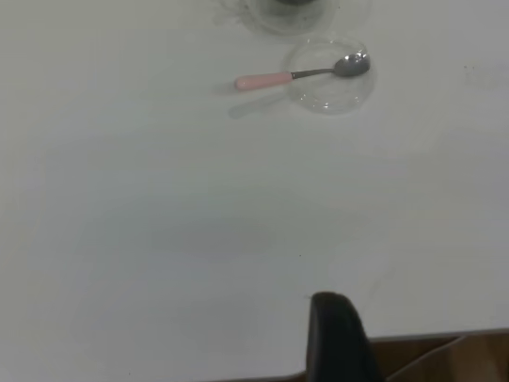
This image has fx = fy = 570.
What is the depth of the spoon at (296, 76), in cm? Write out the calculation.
Actual size ≈ 13.4 cm
Edges: (238, 89), (370, 61)
Size in the image = sqrt((370 - 238)^2 + (89 - 61)^2) = 135 px
Depth = focal length * actual size / size in the image = 570 * 13.4 / 135 = 56.6 cm
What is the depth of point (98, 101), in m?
0.56
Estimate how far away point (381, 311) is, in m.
0.47
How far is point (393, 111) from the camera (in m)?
0.55
